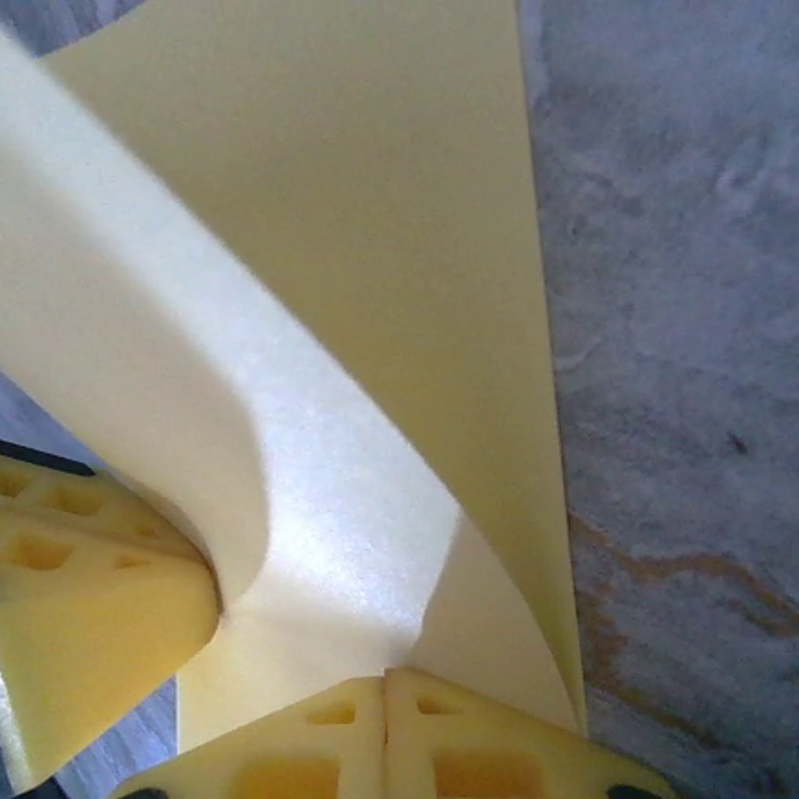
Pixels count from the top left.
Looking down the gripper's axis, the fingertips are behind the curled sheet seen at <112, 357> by 5.2 cm.
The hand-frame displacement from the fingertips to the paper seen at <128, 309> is 4.2 cm to the left, 4.2 cm up and 4.4 cm forward.
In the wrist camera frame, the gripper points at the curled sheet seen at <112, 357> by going up.
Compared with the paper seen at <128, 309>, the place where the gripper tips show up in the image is lower.
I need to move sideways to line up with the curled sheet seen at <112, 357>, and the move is 4.9 cm to the left.
